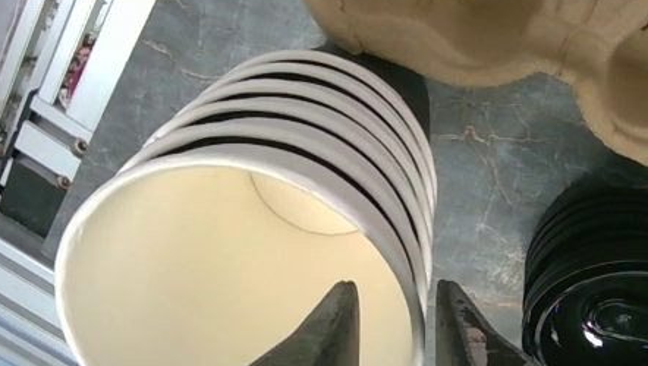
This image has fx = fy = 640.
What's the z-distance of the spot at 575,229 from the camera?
27.1 cm, roughly.
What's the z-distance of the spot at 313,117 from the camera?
15.9 cm, roughly.
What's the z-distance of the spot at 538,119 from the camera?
30.6 cm, roughly.
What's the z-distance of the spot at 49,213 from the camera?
41.8 cm, roughly.
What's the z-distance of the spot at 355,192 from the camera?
14.6 cm, roughly.
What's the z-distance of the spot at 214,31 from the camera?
33.0 cm, roughly.
